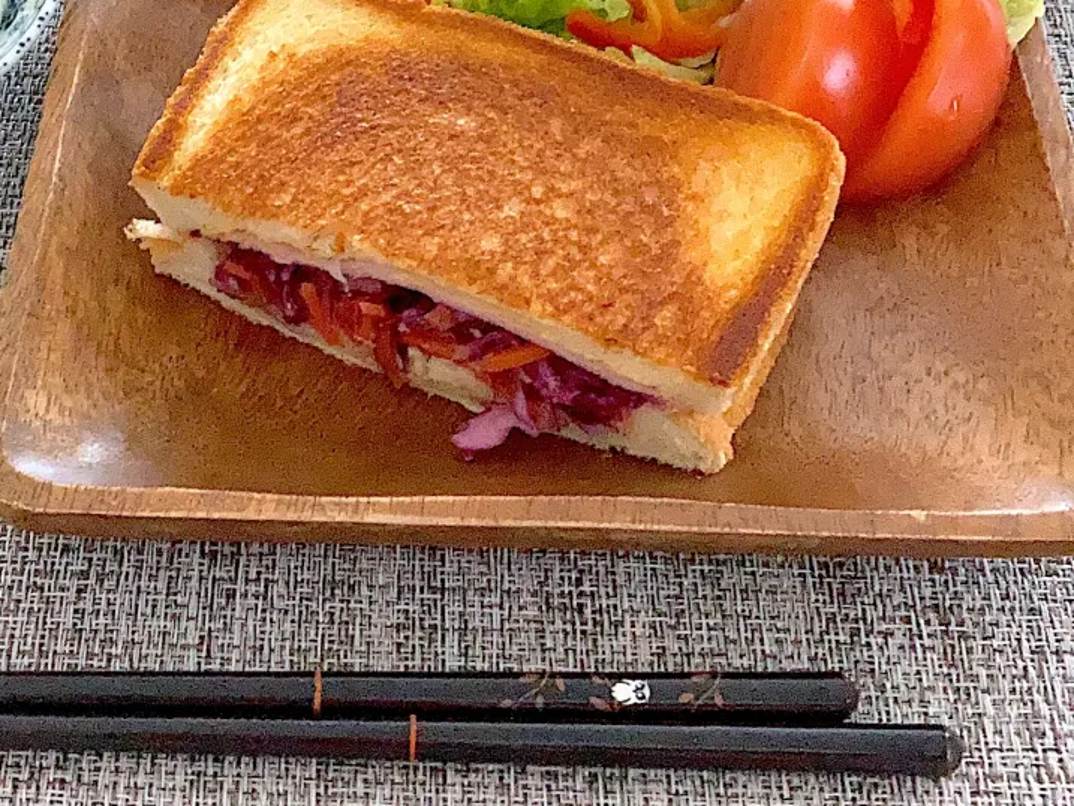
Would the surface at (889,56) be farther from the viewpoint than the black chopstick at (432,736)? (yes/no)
yes
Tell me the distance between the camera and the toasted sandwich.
~0.408 m
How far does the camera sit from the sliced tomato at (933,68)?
~0.423 m
